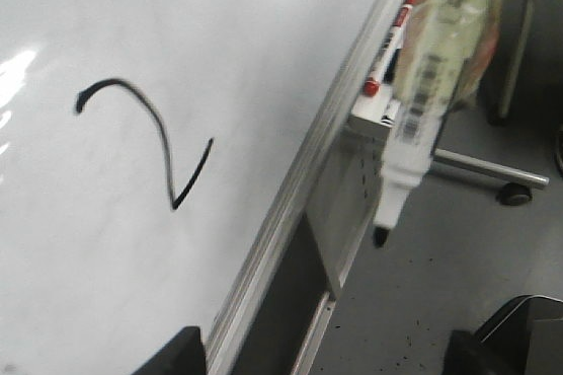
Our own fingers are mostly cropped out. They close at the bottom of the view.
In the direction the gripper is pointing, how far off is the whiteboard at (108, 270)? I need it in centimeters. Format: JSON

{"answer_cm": 10.4}

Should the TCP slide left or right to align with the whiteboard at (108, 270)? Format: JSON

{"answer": "left"}

